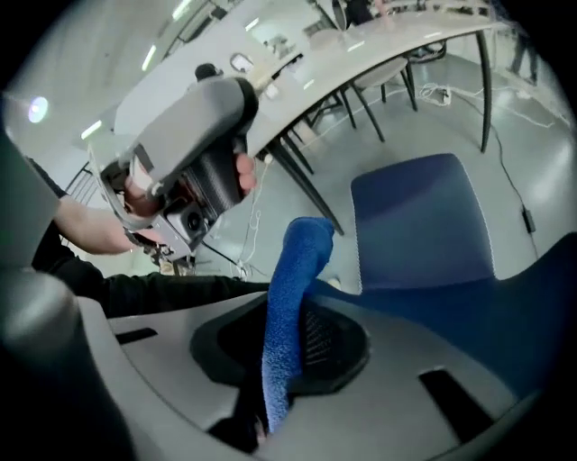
Input: Can you tell how far the surface at (340, 110) is from the camera?
A. 2.95 m
B. 4.70 m
C. 1.85 m
D. 1.16 m
Output: D. 1.16 m
Input: what is distance of the surface at (265, 257) to the camera
A. 0.71 m
B. 0.40 m
C. 2.19 m
D. 1.25 m
Output: D. 1.25 m
Input: please estimate depth for the surface at (334, 160)
A. 0.33 m
B. 1.04 m
C. 0.59 m
Output: B. 1.04 m
